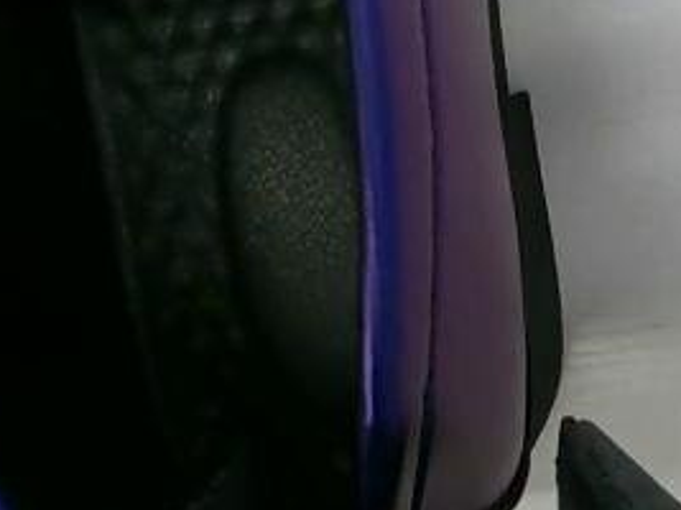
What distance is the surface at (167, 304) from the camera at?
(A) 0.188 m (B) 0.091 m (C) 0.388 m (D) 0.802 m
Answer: (A)
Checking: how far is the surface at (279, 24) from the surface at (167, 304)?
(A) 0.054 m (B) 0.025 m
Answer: (A)
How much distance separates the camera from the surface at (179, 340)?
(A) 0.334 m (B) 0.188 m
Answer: (B)
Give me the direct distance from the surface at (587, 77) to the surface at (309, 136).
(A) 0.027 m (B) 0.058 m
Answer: (B)
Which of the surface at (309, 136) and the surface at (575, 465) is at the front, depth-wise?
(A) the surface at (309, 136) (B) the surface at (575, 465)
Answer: (B)
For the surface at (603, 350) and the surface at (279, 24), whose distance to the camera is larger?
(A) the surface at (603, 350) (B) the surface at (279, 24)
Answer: (A)
